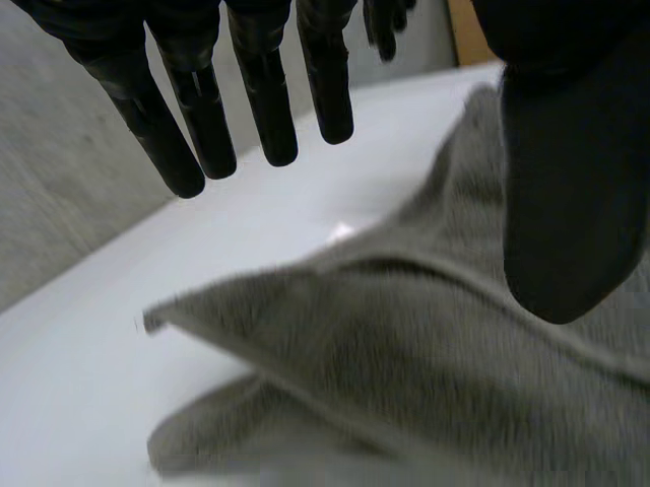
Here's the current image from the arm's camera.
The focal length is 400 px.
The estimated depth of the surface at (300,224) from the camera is 44 cm.
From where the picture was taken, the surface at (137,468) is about 24 cm away.
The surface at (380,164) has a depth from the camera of 49 cm.
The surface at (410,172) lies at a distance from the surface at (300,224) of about 13 cm.
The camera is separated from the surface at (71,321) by 45 cm.
